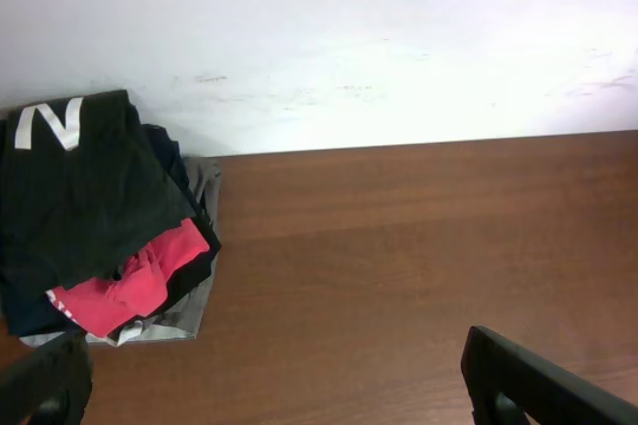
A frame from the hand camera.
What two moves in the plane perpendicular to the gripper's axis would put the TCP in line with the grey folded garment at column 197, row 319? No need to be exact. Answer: left by 106 mm / down by 270 mm
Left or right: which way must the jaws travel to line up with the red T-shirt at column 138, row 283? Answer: left
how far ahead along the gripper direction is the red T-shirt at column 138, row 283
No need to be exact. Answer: 251 mm
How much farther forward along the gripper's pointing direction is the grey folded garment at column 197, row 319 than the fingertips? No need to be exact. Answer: 314 mm
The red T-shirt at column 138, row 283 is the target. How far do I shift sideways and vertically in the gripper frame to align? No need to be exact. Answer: left by 145 mm / down by 167 mm
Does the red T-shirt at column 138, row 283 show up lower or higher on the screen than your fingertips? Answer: higher
